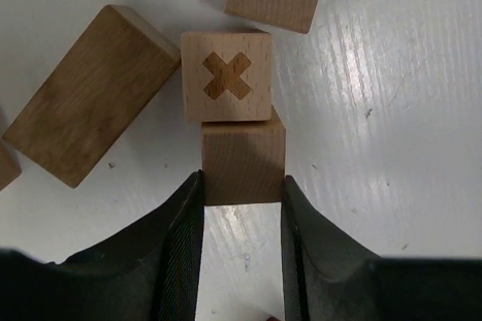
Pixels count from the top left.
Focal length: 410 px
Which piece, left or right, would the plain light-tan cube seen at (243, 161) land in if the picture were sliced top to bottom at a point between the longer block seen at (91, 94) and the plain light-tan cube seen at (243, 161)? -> right
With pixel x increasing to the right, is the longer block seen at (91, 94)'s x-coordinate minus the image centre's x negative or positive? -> negative
